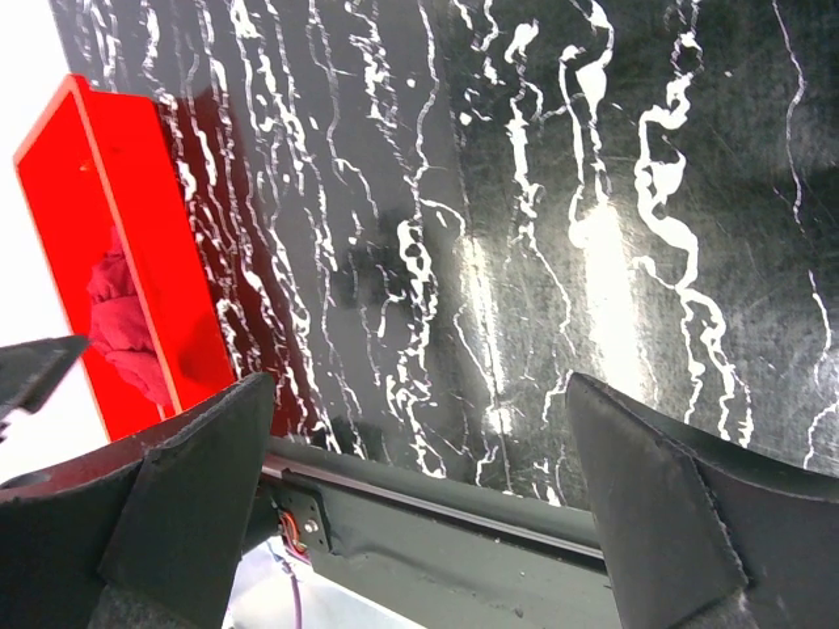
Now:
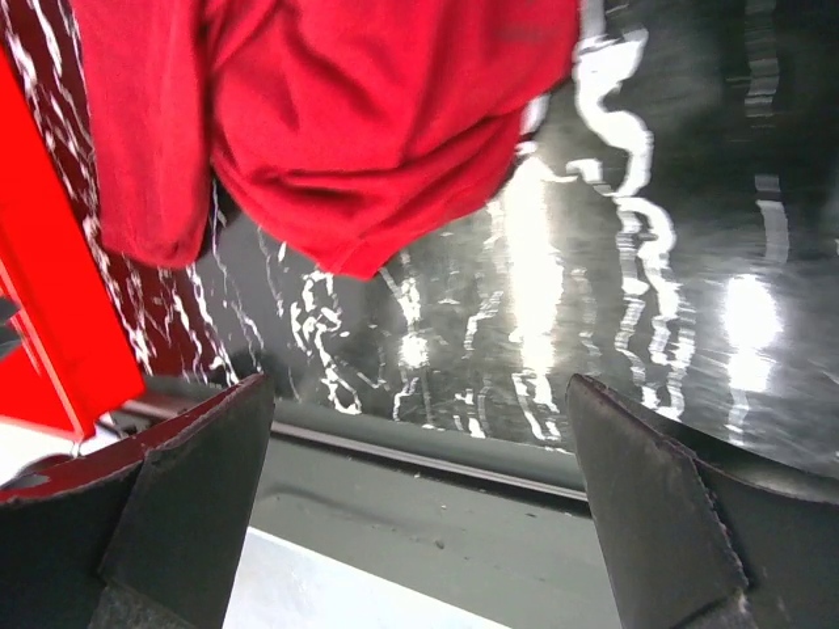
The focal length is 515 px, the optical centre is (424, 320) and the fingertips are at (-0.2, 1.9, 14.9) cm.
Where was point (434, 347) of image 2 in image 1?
[514, 419]
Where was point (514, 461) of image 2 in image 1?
[590, 532]
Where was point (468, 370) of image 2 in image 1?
[545, 440]
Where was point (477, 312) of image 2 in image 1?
[554, 387]
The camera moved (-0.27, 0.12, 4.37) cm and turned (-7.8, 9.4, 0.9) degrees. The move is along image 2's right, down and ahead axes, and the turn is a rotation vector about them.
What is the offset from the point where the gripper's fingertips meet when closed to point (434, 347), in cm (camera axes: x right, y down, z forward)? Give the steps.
In image 1: (514, 419)
Lens distortion: small
Without the rotation = (514, 419) rotated by (7.8, -9.4, -0.9) degrees = (429, 346)
Shift in x = 429 − 434 = -5 px, too small to triangulate
Estimated depth ≈ 31.6 cm
Right of the camera = (x − centre x) × depth / focal length = (434 − 424) × 31.6 / 515 = 0.6 cm
Down from the camera = (y − centre y) × depth / focal length = (347 − 320) × 31.6 / 515 = 1.7 cm
From the fingertips = (right, down, depth) − fingertips = (0.6, 1.7, 31.6) − (-0.2, 1.9, 14.9) = (0.8, -0.2, 16.7) cm
Would the fingertips close on that exact spot? no
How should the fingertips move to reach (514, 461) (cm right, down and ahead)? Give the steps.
In image 1: (590, 532)
Lens distortion: small, but the parallax is too slight for a reliable depth
Estimated depth ≈ 32.1 cm
Right of the camera = (x − centre x) × depth / focal length = (514 − 424) × 32.1 / 515 = 5.6 cm
Down from the camera = (y − centre y) × depth / focal length = (461 − 320) × 32.1 / 515 = 8.8 cm
From the fingertips = (right, down, depth) − fingertips = (5.6, 8.8, 32.1) − (-0.2, 1.9, 14.9) = (5.8, 6.9, 17.2) cm
Would the fingertips close on that exact spot? no
